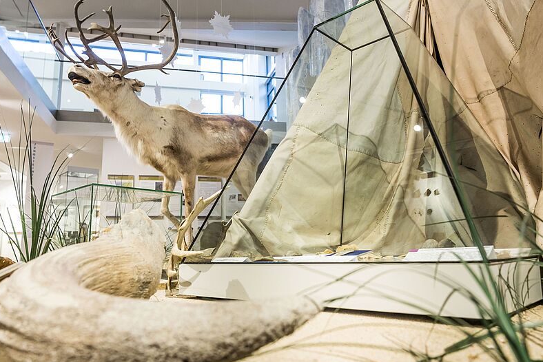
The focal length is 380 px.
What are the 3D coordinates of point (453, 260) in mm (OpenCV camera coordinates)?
(508, 221, 1080)

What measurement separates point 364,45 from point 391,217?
79cm

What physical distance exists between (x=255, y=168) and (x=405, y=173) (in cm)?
74

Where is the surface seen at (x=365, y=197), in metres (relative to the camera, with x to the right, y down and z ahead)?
(0.48, 0.08, 1.95)

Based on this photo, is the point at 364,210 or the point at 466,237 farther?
the point at 364,210

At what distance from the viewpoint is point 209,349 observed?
53cm

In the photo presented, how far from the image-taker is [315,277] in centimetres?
132

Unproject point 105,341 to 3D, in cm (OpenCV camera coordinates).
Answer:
(-23, 22, 53)

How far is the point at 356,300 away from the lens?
4.16ft

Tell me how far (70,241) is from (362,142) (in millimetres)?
1772

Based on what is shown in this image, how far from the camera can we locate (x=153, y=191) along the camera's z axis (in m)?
2.46

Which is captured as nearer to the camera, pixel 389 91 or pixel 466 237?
pixel 466 237

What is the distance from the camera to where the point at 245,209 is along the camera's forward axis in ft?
6.34

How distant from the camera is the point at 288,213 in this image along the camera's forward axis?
1.93 m

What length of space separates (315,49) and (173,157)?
1.44m

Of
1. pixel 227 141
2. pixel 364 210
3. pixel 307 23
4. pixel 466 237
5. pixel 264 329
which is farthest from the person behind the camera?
pixel 307 23

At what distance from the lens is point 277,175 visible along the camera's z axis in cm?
196

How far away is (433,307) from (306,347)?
43cm

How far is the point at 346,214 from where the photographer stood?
6.52ft

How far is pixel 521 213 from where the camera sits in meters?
1.43

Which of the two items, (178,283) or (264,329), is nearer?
(264,329)

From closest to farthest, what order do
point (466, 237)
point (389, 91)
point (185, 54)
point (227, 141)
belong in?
point (466, 237) → point (389, 91) → point (227, 141) → point (185, 54)

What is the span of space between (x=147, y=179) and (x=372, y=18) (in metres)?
5.19
